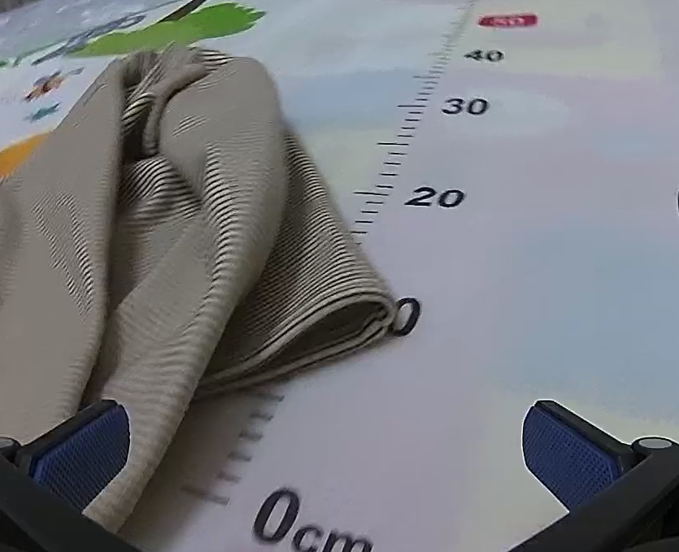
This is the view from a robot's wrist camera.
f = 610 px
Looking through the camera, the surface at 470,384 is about 0.226 m away.
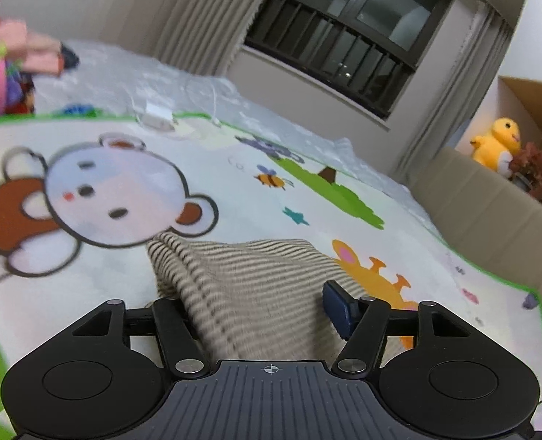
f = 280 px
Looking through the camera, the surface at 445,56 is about 1.547 m away.
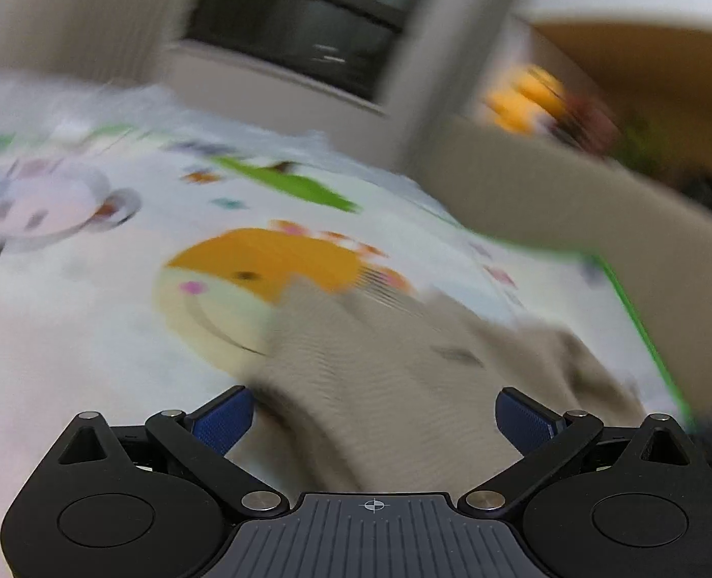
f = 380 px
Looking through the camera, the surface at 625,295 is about 0.558 m away.
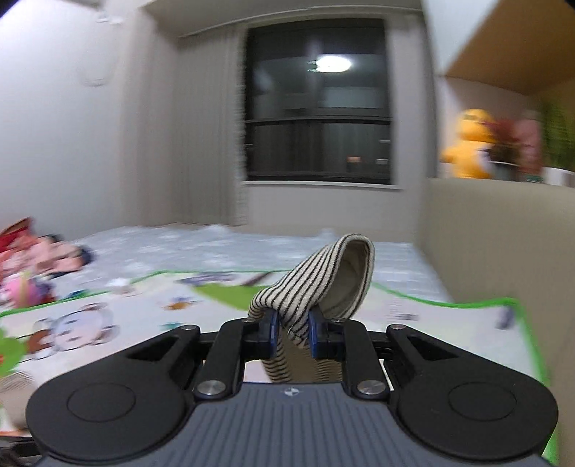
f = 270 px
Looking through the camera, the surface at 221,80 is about 2.070 m away.
